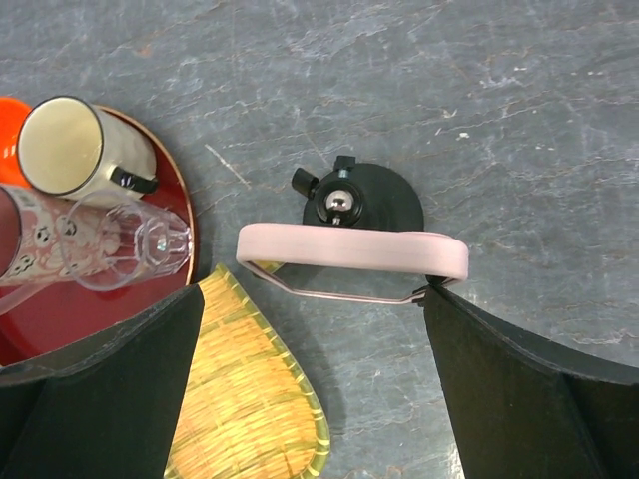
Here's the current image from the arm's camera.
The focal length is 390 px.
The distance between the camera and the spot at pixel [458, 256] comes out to 4.7 inches.
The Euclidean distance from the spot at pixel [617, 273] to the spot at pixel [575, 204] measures 2.7 inches.
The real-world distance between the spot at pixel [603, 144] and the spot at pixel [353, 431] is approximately 13.4 inches.
